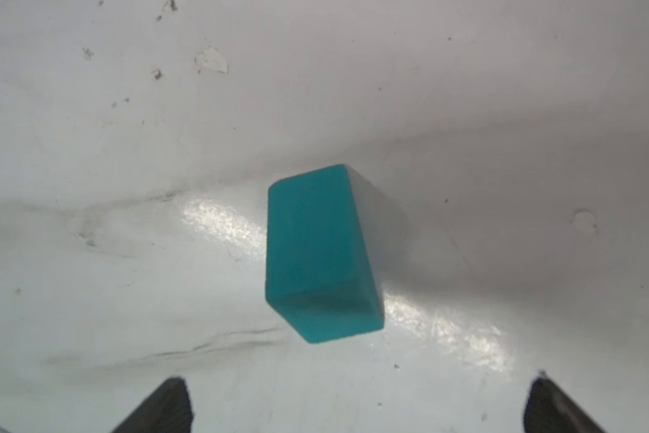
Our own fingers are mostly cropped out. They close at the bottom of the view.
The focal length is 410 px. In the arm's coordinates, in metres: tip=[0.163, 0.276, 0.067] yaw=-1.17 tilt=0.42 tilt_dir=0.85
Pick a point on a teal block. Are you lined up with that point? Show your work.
Teal block: at (324, 253)
Going straight down, the gripper lands at: (377, 312)
Error right in the image ≈ -0.015 m
Error up in the image ≈ 0.023 m
Image right, in the arm's axes = (cos(yaw), sin(yaw)) = (cos(-1.17), sin(-1.17)) = (0.390, -0.921)
Image up, in the arm's axes = (-sin(yaw), cos(yaw)) = (0.921, 0.390)
Move = error right × image right + error up × image up = -0.015 × (0.390, -0.921) + 0.023 × (0.921, 0.390) = (0.015, 0.023) m
New position = tip + move = (0.163, 0.276) + (0.015, 0.023) = (0.178, 0.299) m
Distance to move = √(0.015² + 0.023²) = 0.027 m
Lined up (within 0.02 m)? 0.027 ≥ 0.02, so no
